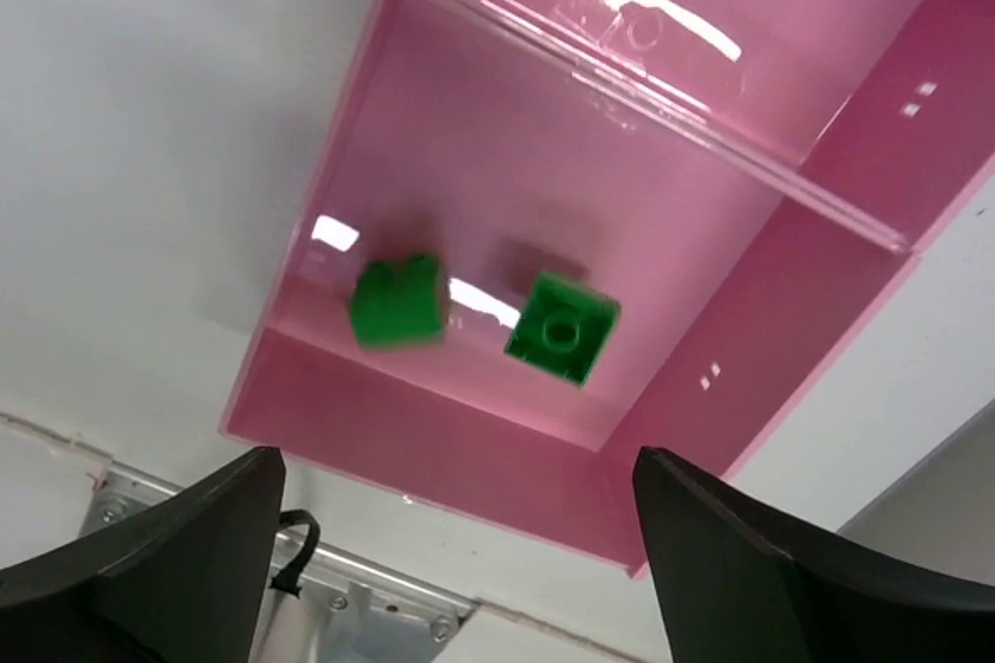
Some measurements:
Operator: sideways move needed to align with the pink container at column 586, row 76 (mm)?
Robot: right by 33 millimeters
